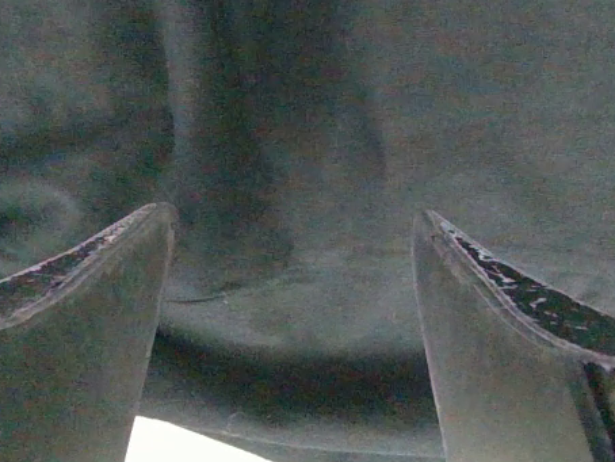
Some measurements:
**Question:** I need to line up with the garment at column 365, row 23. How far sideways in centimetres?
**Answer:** Right: 1.9 cm

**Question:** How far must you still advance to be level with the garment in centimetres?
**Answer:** 4.6 cm

